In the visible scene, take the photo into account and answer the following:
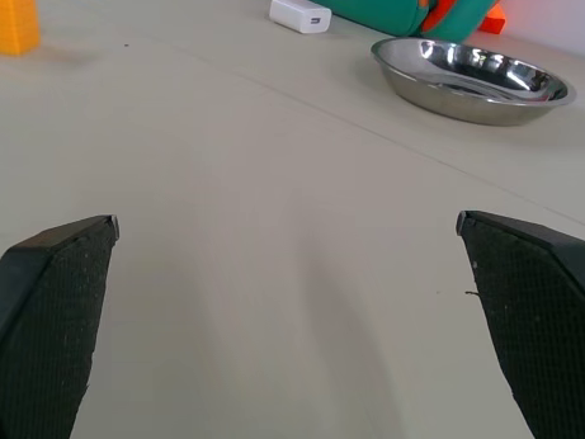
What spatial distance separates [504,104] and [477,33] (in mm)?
334

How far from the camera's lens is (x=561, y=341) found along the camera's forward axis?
7.2 centimetres

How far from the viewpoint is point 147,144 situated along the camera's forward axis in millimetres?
243

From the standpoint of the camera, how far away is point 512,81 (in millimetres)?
420

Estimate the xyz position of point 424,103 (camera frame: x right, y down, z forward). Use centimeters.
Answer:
(9.3, -8.2, 35.5)

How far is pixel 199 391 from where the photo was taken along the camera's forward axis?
0.438ft

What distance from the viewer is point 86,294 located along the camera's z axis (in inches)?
3.31

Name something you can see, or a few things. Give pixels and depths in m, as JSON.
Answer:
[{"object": "orange-yellow cube", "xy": [1, 15], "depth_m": 0.303}]

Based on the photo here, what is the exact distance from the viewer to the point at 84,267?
0.274ft

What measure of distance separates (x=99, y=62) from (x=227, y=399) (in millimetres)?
272

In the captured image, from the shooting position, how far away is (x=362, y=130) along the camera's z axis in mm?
303

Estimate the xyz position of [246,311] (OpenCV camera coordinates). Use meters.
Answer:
(-0.015, 0.030, 0.163)

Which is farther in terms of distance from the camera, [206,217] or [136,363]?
[206,217]

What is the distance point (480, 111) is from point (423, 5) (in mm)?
220

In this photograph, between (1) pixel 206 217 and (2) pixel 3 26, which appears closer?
(1) pixel 206 217

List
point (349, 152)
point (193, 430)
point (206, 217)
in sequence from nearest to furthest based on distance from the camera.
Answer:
1. point (193, 430)
2. point (206, 217)
3. point (349, 152)

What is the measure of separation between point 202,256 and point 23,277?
0.371 ft

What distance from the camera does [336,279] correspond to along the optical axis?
183mm
